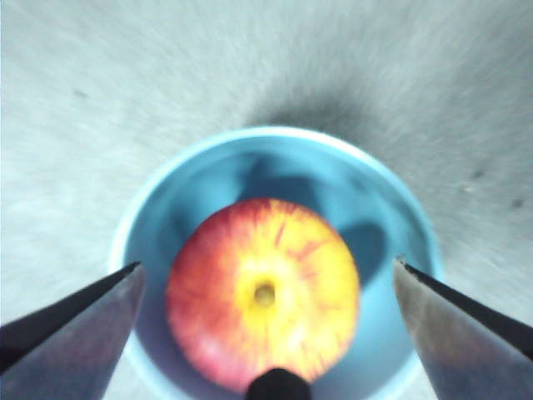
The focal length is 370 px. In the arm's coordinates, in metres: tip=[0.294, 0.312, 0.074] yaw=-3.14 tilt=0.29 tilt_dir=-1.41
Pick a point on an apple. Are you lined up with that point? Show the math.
Apple: pixel (263, 291)
Going straight down, the gripper lands at: (272, 271)
Gap right in the image ≈ -0.002 m
Gap up in the image ≈ -0.004 m
Image right, in the arm's axes = (cos(yaw), sin(yaw)) = (cos(-3.14), sin(-3.14)) = (-1.000, -0.002)
Image up, in the arm's axes = (-sin(yaw), cos(yaw)) = (0.002, -1.000)
Move = gap right × image right + gap up × image up = -0.002 × (-1.000, -0.002) + (-0.004) × (0.002, -1.000) = (0.002, 0.004) m
Goal = tip + move = (0.294, 0.312) + (0.002, 0.004) = (0.296, 0.316) m
Length of the move = √(0.002² + 0.004²) = 0.004 m
Lined up (within 0.02 m)? 0.004 < 0.02, so yes
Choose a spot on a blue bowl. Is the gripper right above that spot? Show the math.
Blue bowl: pixel (310, 168)
Going straight down, the gripper lands at: (272, 271)
Gap right in the image ≈ 0.015 m
Gap up in the image ≈ 0.037 m
Image right, in the arm's axes = (cos(yaw), sin(yaw)) = (cos(-3.14), sin(-3.14)) = (-1.000, -0.002)
Image up, in the arm's axes = (-sin(yaw), cos(yaw)) = (0.002, -1.000)
Move = gap right × image right + gap up × image up = 0.015 × (-1.000, -0.002) + 0.037 × (0.002, -1.000) = (-0.015, -0.037) m
Goal = tip + move = (0.294, 0.312) + (-0.015, -0.037) = (0.279, 0.275) m
Length of the move = √((-0.015)² + (-0.037)²) = 0.040 m
Lined up (within 0.02 m)? 0.040 ≥ 0.02, so no
